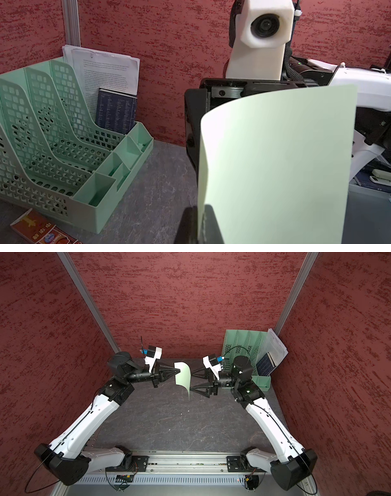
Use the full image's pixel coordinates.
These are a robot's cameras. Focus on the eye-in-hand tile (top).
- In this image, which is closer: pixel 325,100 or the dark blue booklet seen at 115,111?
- Pixel 325,100.
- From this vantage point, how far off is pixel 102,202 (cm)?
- 52.5 centimetres.
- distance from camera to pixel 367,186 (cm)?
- 78.8 centimetres.
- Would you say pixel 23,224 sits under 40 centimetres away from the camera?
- No.
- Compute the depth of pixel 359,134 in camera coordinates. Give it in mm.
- 421 millimetres.
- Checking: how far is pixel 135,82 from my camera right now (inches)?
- 28.5 inches.
